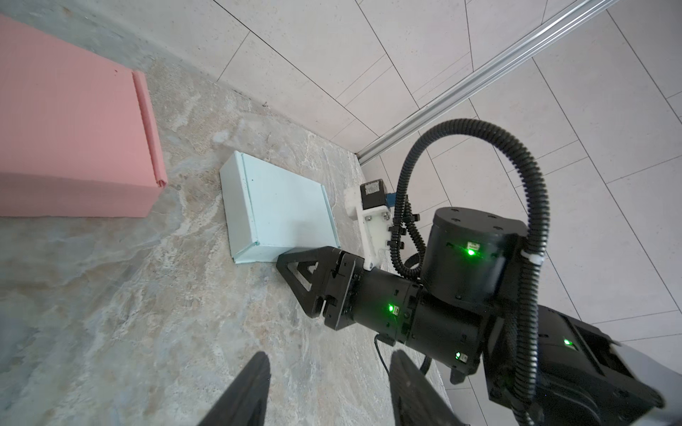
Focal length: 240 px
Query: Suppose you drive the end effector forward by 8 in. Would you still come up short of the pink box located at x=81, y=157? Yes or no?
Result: No.
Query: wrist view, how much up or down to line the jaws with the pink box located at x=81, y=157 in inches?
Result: 2.3 up
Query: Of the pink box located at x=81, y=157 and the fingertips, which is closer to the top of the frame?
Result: The pink box located at x=81, y=157.
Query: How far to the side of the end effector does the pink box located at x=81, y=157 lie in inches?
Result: 6.1 to the left
